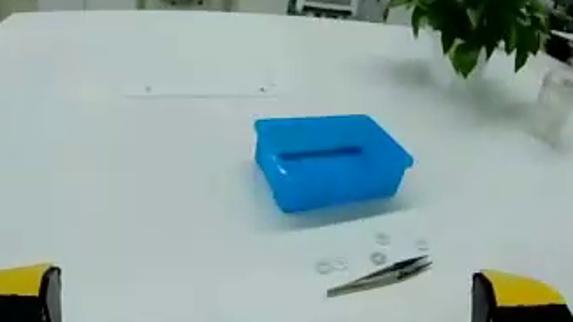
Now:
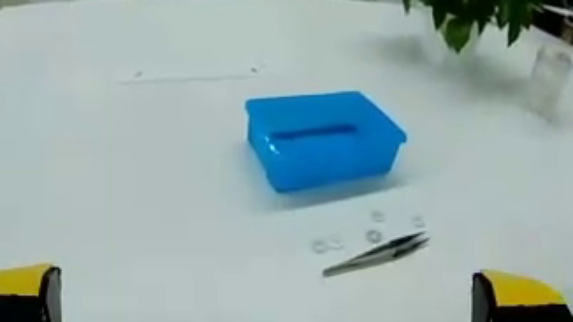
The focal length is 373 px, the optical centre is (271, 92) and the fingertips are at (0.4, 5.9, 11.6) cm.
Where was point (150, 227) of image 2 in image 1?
[155, 242]
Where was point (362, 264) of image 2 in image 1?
[366, 286]
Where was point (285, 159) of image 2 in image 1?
[292, 179]
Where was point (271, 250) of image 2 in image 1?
[276, 269]
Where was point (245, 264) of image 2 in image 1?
[249, 283]
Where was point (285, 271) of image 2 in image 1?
[288, 289]
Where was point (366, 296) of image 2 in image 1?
[369, 317]
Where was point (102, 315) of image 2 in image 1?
out of view
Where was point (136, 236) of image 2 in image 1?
[140, 249]
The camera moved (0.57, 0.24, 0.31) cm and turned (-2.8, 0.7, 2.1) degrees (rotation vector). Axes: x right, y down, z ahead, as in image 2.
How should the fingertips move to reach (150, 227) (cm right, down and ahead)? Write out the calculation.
Same point in image 1: (155, 242)
Lens distortion: too large to triangulate
Depth by eye ≈ 32.1 cm
Right of the camera ≈ -11.4 cm
Down from the camera ≈ 12.7 cm
From the fingertips = (right, down, depth) − fingertips = (-11.4, 12.7, 32.1) − (0.4, 5.9, 11.6) = (-11.8, 6.8, 20.5) cm
Between the fingers? no
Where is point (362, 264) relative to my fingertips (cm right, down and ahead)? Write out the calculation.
Same point in image 1: (366, 286)
Lens distortion: too large to triangulate
Depth by eye ≈ 30.7 cm
Right of the camera ≈ 8.3 cm
Down from the camera ≈ 15.7 cm
From the fingertips = (right, down, depth) − fingertips = (8.3, 15.7, 30.7) − (0.4, 5.9, 11.6) = (7.9, 9.8, 19.1) cm
Between the fingers? no
